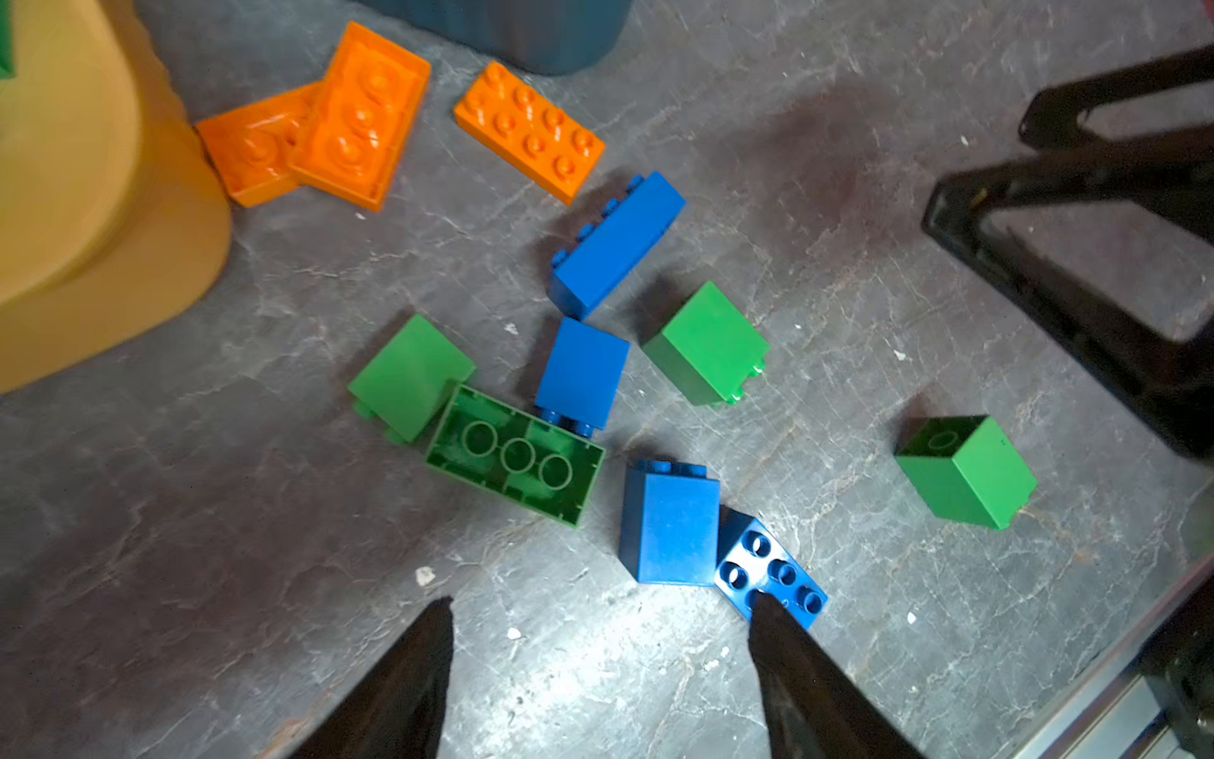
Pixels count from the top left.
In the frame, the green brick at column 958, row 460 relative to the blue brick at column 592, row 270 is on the right.
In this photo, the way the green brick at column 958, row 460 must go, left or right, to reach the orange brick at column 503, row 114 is left.
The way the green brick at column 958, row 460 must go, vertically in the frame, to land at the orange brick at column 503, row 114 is up.
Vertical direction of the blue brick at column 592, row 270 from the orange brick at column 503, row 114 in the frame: down
